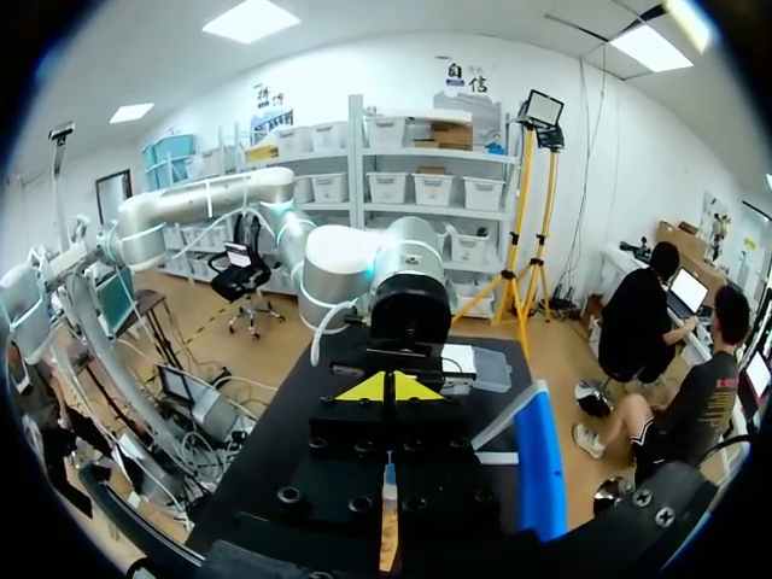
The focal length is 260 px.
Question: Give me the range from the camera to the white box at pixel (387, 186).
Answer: ~173.5 centimeters

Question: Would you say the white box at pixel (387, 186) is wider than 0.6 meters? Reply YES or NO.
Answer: NO

